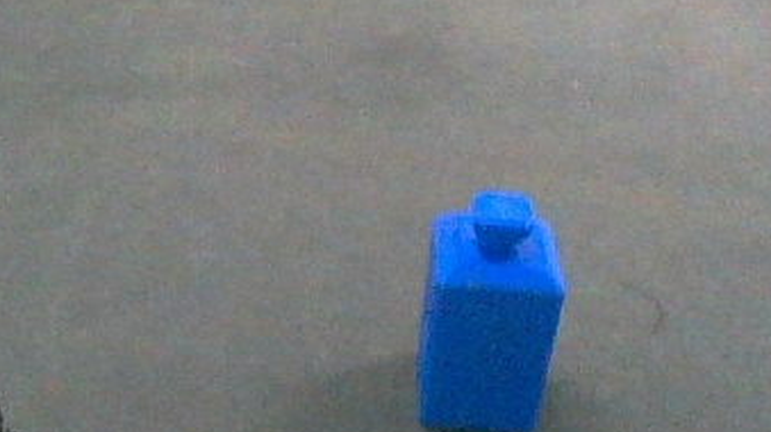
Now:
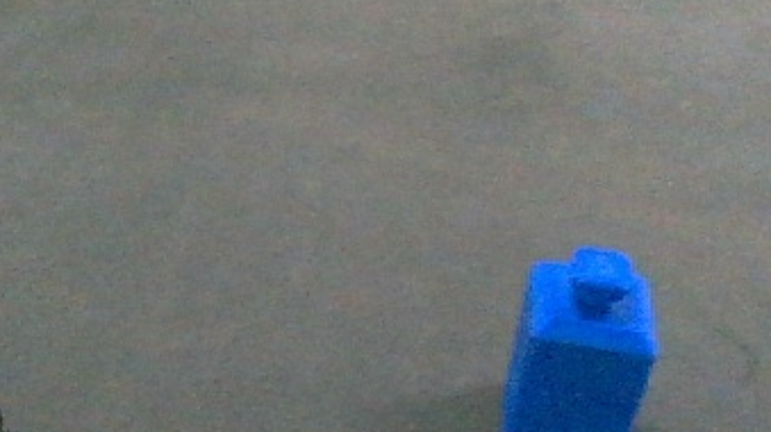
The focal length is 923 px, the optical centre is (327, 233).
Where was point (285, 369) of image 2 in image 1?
[189, 355]
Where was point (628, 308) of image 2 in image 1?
[532, 248]
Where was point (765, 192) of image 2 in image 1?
[658, 158]
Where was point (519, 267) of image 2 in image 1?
[424, 241]
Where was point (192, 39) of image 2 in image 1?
[78, 52]
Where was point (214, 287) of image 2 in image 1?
[111, 282]
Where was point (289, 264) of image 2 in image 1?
[189, 255]
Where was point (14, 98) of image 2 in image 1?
out of view
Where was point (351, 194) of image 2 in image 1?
[250, 185]
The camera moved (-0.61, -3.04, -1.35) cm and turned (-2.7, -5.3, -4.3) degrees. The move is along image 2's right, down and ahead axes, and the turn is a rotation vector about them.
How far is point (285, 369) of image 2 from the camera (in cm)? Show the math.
In image 1: (189, 355)
Lens distortion: small
Corrected for the turn = (189, 355) rotated by (2.7, 5.3, 4.3) degrees = (269, 303)
Parallax in y = 303 − 369 = -66 px
Pixels from centre = 303 − 233 = 70 px
Depth = (focal length × move down − pixels from centre × move ahead) / parallax = (923 × (-3.04) − 70 × (-1.35)) / (-66) = (-2805.92 − (-94.5)) / (-66) = -2711.42 / (-66) = 41.1 cm
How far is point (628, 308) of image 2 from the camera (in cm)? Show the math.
In image 1: (532, 248)
Lens distortion: small
Corrected for the turn = (532, 248) rotated by (2.7, 5.3, 4.3) degrees = (624, 223)
Parallax in y = 223 − 308 = -85 px
Pixels from centre = 223 − 233 = -10 px
Depth = (focal length × move down − pixels from centre × move ahead) / parallax = (923 × (-3.04) − (-10) × (-1.35)) / (-85) = (-2805.92 − 13.5) / (-85) = -2819.42 / (-85) = 33.2 cm
